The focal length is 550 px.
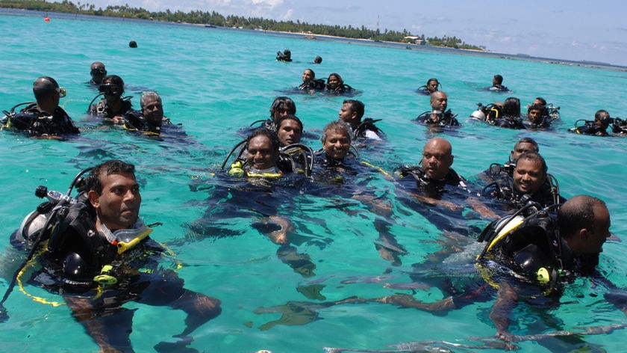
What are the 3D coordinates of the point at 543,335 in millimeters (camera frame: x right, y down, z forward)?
(1617, 1114, 3852)

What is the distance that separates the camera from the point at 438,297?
14.2 ft

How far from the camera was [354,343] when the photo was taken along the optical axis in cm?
362

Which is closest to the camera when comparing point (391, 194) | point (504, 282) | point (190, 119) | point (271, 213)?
point (504, 282)

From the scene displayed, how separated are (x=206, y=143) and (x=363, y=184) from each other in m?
3.88

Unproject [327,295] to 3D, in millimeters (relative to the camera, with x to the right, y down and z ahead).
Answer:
(107, 919, 4262)

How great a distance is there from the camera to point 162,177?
278 inches

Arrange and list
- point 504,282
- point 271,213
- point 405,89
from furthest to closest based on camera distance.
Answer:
point 405,89 > point 271,213 > point 504,282

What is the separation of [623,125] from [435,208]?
10.2m

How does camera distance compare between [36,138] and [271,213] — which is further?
[36,138]

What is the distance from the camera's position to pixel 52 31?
34.8 metres

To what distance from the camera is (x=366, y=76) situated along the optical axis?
25.0m

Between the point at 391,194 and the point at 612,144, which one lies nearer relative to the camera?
the point at 391,194

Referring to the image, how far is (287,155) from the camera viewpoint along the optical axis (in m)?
6.53

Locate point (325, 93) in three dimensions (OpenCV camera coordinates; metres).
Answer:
(0.35, -2.47, 16.44)

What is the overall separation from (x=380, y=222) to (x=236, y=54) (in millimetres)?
26047

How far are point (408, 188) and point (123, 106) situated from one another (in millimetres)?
5427

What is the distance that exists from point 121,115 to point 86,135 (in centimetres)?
75

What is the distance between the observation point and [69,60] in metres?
20.3

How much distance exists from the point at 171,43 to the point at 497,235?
33952 mm

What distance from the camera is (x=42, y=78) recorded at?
773cm

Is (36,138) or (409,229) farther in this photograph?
(36,138)

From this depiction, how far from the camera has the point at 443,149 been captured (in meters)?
6.42
